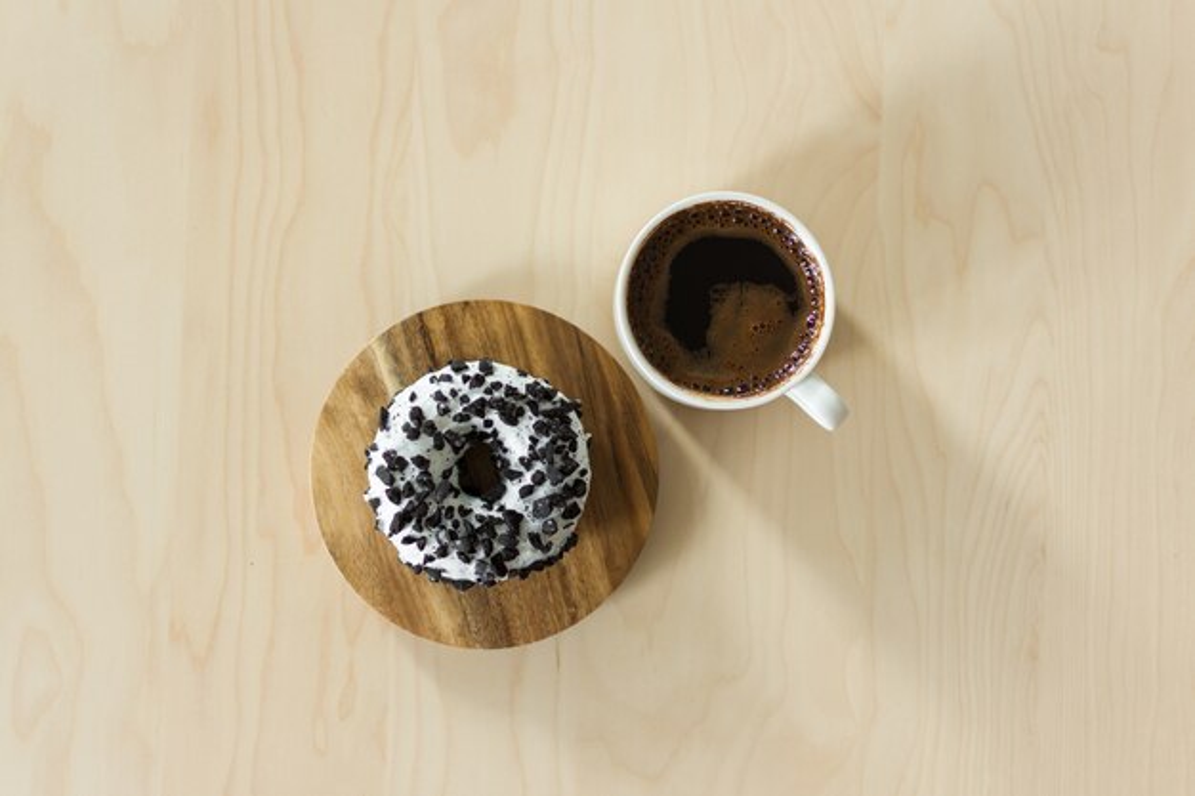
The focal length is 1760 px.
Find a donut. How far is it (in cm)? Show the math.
Pixel: (464, 506)
Edges: (415, 569), (541, 378)
Apparent size = √((541 - 415)² + (569 - 378)²) = 229 px
Actual size ≈ 7.9 cm
Depth = focal length × actual size / apparent size = 1760 × 7.9 / 229 = 60.7 cm
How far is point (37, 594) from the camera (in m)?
0.657
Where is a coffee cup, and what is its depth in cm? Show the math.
Pixel: (728, 306)
Edges: (648, 222), (840, 422)
Apparent size = √((840 - 648)² + (422 - 222)²) = 277 px
Actual size ≈ 10.3 cm
Depth = focal length × actual size / apparent size = 1760 × 10.3 / 277 = 65.4 cm
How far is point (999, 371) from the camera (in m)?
0.672
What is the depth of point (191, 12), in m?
0.667
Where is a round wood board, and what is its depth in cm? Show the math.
Pixel: (594, 527)
Edges: (396, 325), (579, 619)
Apparent size = √((579 - 396)² + (619 - 325)²) = 346 px
Actual size ≈ 12.6 cm
Depth = focal length × actual size / apparent size = 1760 × 12.6 / 346 = 64.1 cm
